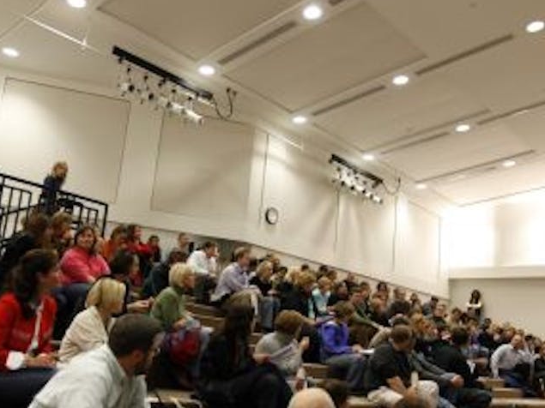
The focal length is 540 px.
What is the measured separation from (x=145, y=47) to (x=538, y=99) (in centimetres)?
663

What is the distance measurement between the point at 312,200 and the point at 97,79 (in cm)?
525

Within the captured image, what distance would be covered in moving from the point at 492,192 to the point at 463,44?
26.0ft

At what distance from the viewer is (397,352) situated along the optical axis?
5541mm

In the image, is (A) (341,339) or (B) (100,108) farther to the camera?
(B) (100,108)

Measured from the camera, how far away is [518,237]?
624 inches

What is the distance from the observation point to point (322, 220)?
12.5 metres

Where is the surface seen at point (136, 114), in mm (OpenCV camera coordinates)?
(-2568, -1643, 10161)

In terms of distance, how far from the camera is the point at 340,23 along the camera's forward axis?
8136 millimetres

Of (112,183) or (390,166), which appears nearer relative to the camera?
(112,183)

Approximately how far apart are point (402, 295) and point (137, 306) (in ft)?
31.2

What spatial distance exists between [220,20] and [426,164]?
6966 mm

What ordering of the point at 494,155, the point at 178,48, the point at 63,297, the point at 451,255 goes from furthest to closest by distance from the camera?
the point at 451,255
the point at 494,155
the point at 178,48
the point at 63,297

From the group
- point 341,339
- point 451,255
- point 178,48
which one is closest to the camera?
point 341,339

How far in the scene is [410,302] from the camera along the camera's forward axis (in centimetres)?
1125

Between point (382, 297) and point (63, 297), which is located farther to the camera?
point (382, 297)

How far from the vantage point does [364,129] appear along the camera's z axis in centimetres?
1142

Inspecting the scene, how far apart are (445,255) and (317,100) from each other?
26.9ft

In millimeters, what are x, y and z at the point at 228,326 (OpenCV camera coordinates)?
(-331, 909, 3908)

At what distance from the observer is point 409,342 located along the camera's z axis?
18.0 feet

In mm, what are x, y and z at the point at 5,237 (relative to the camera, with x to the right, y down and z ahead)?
(-4036, 498, 7767)

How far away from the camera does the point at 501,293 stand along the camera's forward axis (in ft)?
51.4

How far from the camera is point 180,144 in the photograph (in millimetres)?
10466
